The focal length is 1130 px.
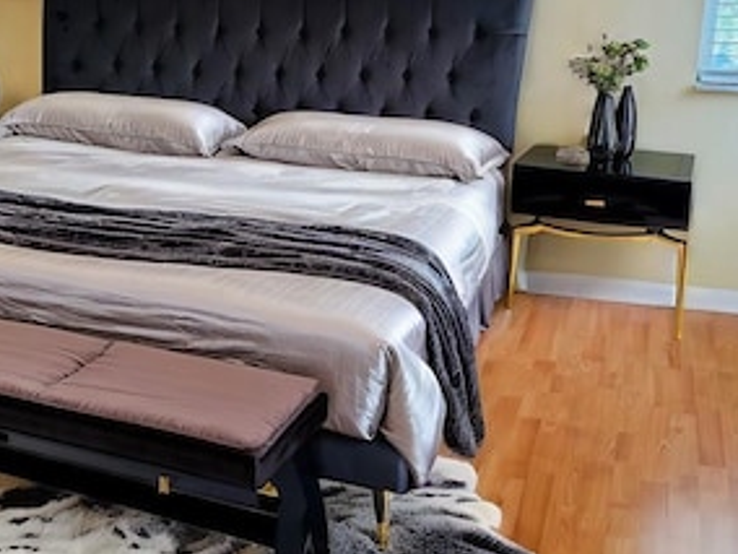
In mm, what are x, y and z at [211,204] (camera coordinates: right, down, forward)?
(-445, -205, 3162)

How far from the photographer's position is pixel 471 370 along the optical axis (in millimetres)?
2739

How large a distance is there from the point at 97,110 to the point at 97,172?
21.9 inches

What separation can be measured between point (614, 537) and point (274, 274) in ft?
3.22

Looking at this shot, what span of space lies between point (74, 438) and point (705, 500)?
156 cm

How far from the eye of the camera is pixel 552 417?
3.25 meters

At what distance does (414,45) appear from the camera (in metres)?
4.03

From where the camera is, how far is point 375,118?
154 inches

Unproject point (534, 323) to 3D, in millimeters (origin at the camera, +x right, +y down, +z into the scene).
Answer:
(563, 162, 3974)

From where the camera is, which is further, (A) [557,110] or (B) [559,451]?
(A) [557,110]

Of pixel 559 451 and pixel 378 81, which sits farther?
pixel 378 81

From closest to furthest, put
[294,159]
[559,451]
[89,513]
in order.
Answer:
[89,513]
[559,451]
[294,159]

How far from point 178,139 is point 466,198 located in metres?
1.07

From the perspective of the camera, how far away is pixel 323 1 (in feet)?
13.5

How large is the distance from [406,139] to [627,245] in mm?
986

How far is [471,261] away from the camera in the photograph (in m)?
3.20

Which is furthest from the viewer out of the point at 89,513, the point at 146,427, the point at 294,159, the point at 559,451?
the point at 294,159

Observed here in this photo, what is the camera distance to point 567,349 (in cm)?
374

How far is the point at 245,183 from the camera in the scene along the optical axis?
3446 millimetres

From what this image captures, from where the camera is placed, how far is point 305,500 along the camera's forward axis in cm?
214

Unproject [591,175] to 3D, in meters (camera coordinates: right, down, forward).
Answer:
(0.72, -0.33, 3.77)

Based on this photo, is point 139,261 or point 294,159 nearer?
point 139,261

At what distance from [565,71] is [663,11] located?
0.37m
